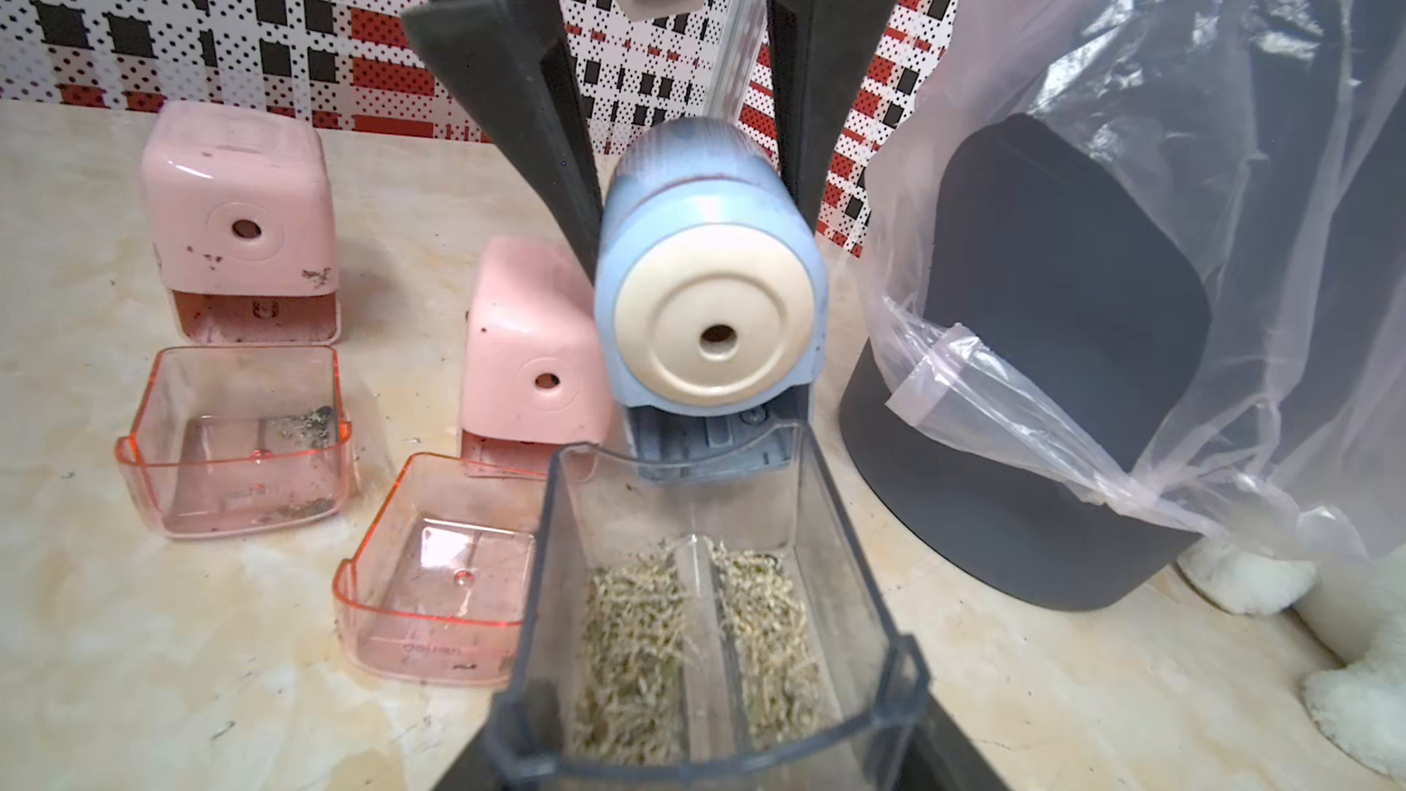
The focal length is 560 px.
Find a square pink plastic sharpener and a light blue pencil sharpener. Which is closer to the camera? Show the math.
Square pink plastic sharpener: pixel (254, 389), depth: about 21.7 cm
Light blue pencil sharpener: pixel (712, 268), depth: about 11.8 cm
Compare the depths: 11.8 < 21.7
Answer: light blue pencil sharpener
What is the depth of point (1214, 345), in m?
0.172
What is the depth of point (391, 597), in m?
0.183
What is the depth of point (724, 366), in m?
0.131
